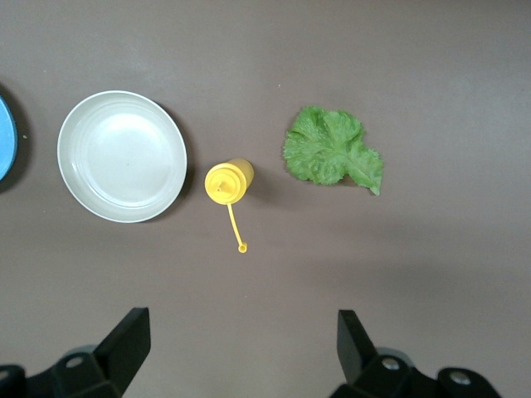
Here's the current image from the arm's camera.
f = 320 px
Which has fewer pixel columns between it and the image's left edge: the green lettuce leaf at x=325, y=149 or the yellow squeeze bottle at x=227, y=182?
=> The yellow squeeze bottle
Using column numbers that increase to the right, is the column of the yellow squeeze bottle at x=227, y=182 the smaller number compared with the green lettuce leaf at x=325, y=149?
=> Yes
